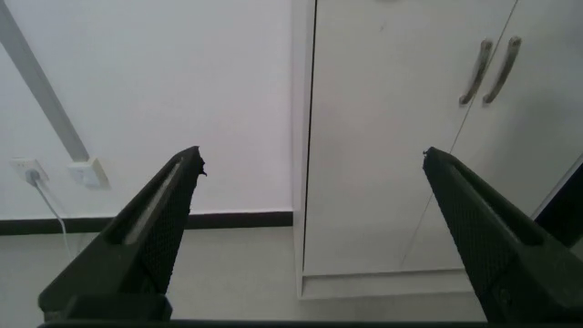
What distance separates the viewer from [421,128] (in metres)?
0.404

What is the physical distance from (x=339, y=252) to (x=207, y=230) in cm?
42.4

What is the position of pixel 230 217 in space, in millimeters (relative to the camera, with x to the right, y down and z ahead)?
(-160, 136, 833)

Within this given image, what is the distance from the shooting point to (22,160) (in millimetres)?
685

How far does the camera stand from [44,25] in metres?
0.515

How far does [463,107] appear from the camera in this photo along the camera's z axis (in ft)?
1.275

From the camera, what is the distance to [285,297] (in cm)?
73.2

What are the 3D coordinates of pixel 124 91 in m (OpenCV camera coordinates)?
(-0.331, -0.157, 0.595)

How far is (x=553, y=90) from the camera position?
382 mm

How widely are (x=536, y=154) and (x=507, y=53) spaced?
0.202 meters

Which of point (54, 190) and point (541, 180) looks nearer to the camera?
point (541, 180)

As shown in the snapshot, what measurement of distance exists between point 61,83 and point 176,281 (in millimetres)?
513

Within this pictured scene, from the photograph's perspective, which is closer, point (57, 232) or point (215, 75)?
point (215, 75)

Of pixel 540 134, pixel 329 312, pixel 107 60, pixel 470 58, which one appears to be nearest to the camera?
pixel 470 58

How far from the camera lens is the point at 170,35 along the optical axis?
53.6cm

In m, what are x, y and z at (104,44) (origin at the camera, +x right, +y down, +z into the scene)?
(-0.337, -0.229, 0.538)

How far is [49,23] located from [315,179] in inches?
21.12

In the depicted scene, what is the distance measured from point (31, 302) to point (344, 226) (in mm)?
774

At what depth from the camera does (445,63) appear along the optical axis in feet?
1.137

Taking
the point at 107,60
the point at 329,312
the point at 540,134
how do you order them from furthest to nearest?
the point at 329,312 → the point at 107,60 → the point at 540,134

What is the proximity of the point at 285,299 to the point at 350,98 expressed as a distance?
21.81 inches

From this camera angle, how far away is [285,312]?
27.85 inches

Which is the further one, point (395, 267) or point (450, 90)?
point (395, 267)
